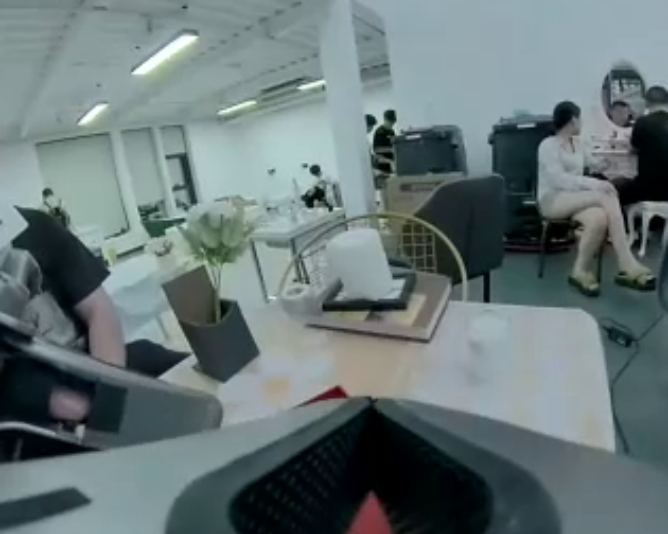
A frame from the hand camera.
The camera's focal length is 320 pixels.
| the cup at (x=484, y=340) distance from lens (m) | 0.33 |
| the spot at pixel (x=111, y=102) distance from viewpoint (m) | 3.82 |
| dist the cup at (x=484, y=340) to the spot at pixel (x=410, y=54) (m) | 3.23 |
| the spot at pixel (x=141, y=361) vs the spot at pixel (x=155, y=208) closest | spot at pixel (x=141, y=361) |
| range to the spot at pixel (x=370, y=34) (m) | 3.38 |
